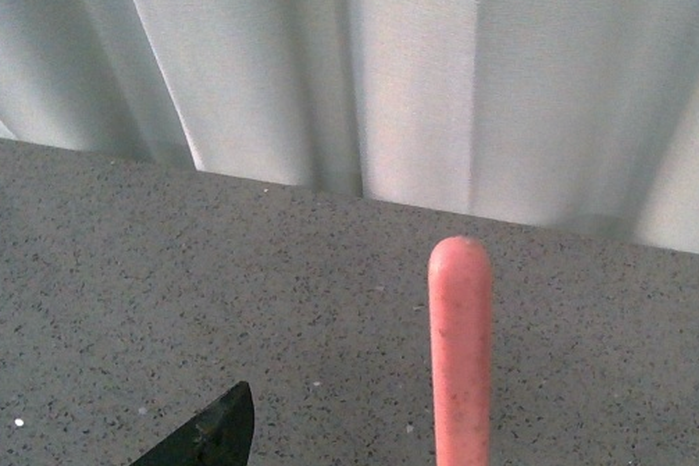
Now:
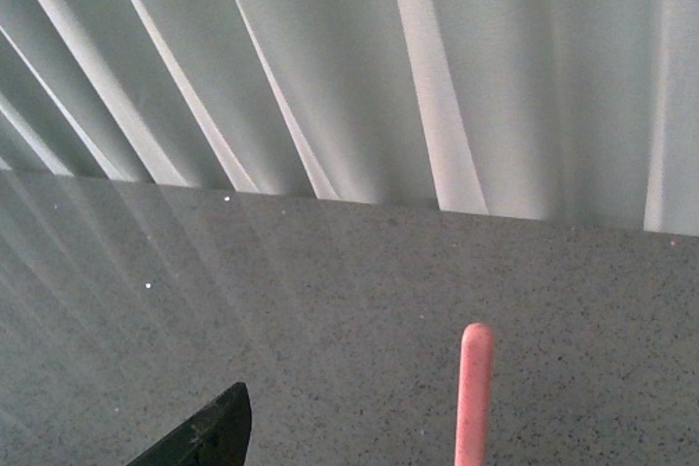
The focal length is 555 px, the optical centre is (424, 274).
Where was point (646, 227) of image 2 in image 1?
[193, 166]
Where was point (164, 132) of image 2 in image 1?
out of view
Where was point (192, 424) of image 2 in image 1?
on the gripper
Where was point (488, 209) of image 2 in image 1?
[12, 134]
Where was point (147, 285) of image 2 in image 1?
out of view
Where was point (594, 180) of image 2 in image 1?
[154, 105]
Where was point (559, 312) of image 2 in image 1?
[42, 270]
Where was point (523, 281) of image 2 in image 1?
[16, 230]
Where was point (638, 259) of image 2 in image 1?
[163, 205]
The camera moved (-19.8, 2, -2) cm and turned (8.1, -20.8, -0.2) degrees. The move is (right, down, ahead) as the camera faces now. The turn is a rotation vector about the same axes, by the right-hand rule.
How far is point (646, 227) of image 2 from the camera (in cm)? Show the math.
In image 1: (193, 166)
Lens distortion: small
Corrected for the turn = (193, 166) rotated by (-8.1, 20.8, 0.2) degrees = (409, 251)
Parallax in x = 409 − 646 = -237 px
Pixels from centre = 409 − 424 = -15 px
Depth = (focal length × move right − pixels from centre × move ahead) / parallax = (555 × (-19.8) − (-15) × (-2)) / (-237) = (-10989 − 30) / (-237) = -11019 / (-237) = 46.5 cm
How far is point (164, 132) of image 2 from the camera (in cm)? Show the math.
In image 1: out of view, so can't triangulate
Depth by eye ≈ 67.5 cm
